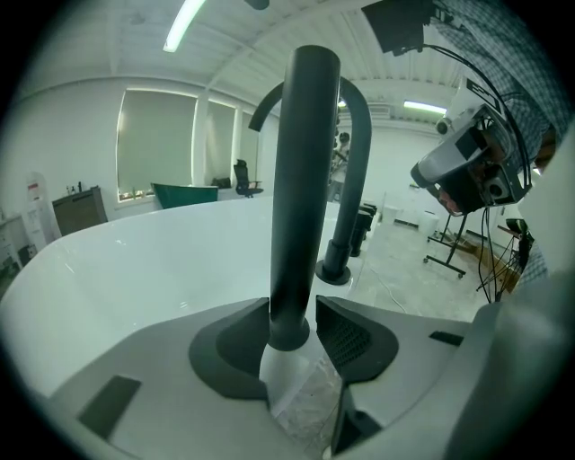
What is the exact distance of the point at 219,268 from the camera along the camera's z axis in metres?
0.683

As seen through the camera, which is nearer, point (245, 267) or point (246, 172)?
point (245, 267)

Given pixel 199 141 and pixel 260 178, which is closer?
pixel 199 141

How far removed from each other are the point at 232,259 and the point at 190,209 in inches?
13.99

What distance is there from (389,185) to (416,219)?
1.243 metres

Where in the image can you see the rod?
[301, 181]

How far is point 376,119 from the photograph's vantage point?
8.479ft

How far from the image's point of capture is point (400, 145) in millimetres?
2767

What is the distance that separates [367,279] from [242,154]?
3999mm

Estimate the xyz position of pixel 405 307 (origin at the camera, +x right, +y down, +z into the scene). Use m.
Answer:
(0.866, 0.604, 0.755)

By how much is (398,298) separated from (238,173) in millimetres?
3669

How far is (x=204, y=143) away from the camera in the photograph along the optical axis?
8.487 feet

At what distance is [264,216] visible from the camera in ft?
3.045

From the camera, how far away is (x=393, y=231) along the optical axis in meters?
2.505

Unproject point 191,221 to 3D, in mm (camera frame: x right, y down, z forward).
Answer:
(-471, -32, 562)

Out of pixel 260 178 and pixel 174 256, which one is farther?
pixel 260 178

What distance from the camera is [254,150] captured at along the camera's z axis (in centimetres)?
366.2

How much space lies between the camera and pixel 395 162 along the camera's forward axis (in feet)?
9.765
